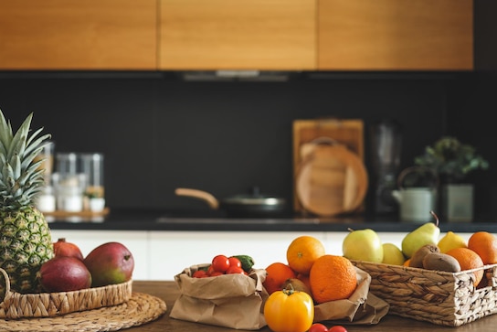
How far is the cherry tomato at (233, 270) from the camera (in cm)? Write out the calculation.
Edge pixels: (225, 272), (244, 271)
Physical size ≈ 3.9 cm
Size in the image = √((244 - 225)² + (272 - 271)²) = 19 px
Focal length ≈ 650 px
Distance = focal length · physical size / size in the image = 650 · 3.9 / 19 = 133.4 cm
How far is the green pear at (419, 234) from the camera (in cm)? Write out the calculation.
Edge pixels: (402, 253), (438, 219)
Physical size ≈ 11.3 cm
Size in the image = √((438 - 402)² + (253 - 219)²) = 50 px
Distance = focal length · physical size / size in the image = 650 · 11.3 / 50 = 146.9 cm
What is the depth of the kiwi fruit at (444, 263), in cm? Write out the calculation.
Edge pixels: (422, 261), (460, 266)
Physical size ≈ 7.7 cm
Size in the image = √((460 - 422)² + (266 - 261)²) = 38 px
Distance = focal length · physical size / size in the image = 650 · 7.7 / 38 = 131.7 cm
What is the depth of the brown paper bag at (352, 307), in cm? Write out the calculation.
Edge pixels: (314, 305), (389, 305)
Physical size ≈ 15.4 cm
Size in the image = 389 - 314 = 75 px
Distance = focal length · physical size / size in the image = 650 · 15.4 / 75 = 133.5 cm
